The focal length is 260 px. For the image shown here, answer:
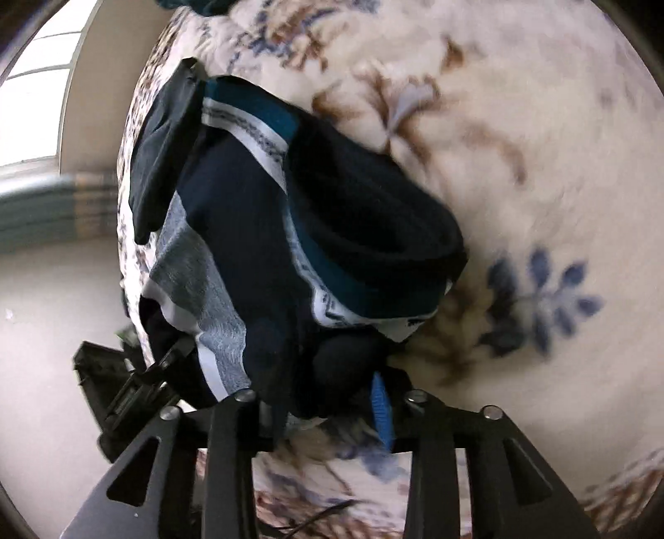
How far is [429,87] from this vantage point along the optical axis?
4.96 inches

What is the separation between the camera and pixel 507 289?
120 mm

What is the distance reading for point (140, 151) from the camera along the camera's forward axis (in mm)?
378

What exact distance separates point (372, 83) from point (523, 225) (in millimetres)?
150

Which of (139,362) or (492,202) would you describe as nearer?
(492,202)

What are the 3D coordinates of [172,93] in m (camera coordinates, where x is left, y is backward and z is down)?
(0.280, -0.286, -0.332)

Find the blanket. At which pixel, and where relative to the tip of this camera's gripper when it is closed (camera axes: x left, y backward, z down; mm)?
(519, 166), offset (-106, 26, -102)

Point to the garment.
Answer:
[291, 232]

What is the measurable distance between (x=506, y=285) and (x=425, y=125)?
112 mm

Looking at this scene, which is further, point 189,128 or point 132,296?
point 132,296

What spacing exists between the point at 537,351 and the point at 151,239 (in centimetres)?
65.8

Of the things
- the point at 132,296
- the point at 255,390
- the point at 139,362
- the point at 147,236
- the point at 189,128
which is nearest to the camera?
the point at 255,390

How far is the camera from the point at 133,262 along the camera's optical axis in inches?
24.94

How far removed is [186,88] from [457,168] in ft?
1.331

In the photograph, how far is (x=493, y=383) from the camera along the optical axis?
0.127 m

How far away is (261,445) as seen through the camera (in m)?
0.063

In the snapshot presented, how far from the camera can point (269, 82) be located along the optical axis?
0.712 ft

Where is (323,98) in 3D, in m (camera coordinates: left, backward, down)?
(0.006, -0.181, -0.162)

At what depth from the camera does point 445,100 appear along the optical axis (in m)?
0.122
